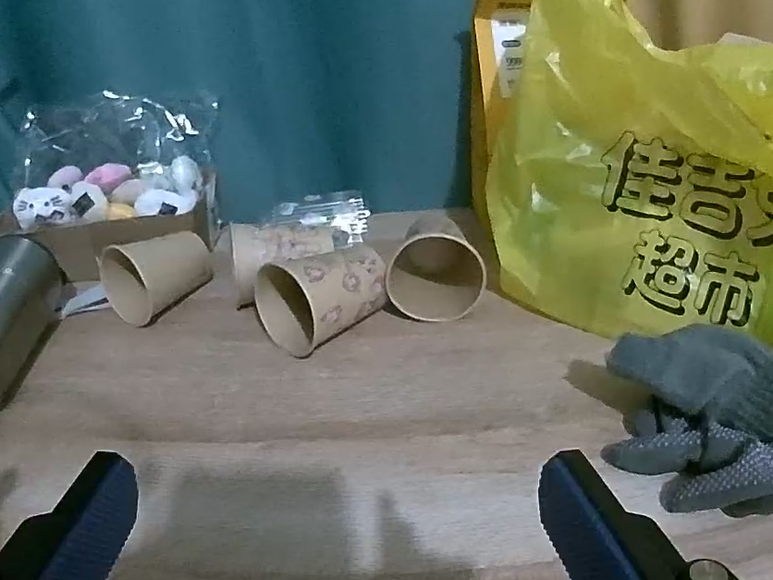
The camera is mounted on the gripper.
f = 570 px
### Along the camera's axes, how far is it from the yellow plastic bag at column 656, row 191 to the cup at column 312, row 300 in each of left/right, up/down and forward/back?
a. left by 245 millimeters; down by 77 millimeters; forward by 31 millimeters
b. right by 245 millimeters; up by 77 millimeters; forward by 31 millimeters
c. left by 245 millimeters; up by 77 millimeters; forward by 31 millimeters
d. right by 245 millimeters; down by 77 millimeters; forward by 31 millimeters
a

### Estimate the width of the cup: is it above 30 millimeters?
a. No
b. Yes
b

